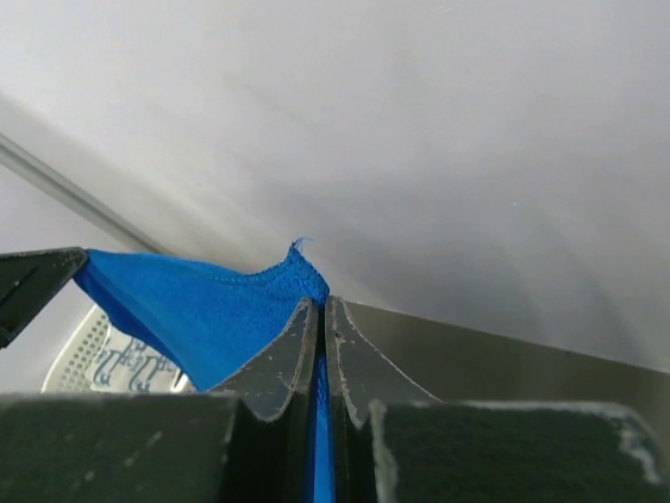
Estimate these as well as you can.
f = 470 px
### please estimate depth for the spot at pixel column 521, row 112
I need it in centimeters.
Somewhere near 17.6cm.

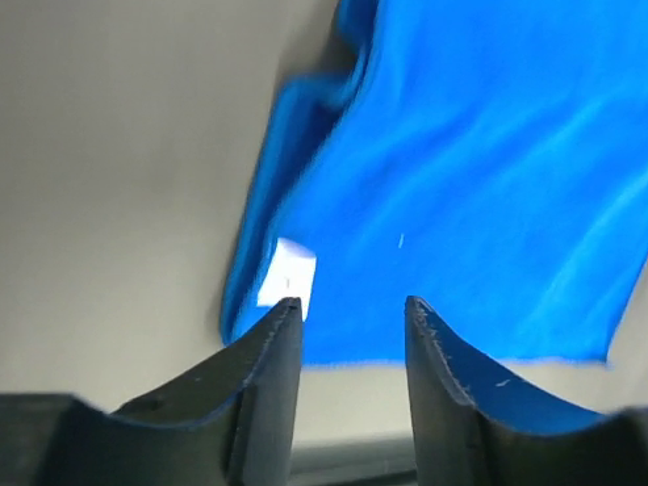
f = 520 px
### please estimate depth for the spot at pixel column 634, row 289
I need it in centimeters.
Somewhere near 36.3cm.

